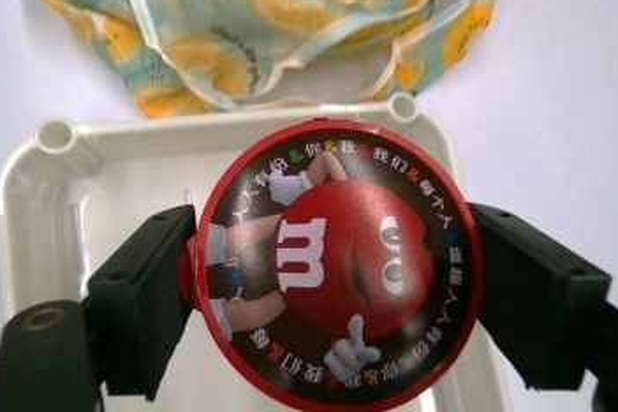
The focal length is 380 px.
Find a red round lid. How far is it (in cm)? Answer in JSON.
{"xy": [328, 331], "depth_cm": 8.0}
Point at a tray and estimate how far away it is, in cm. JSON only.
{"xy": [92, 176], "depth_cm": 19.4}
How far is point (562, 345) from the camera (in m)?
0.067
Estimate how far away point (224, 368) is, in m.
0.193
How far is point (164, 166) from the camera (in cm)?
20.2
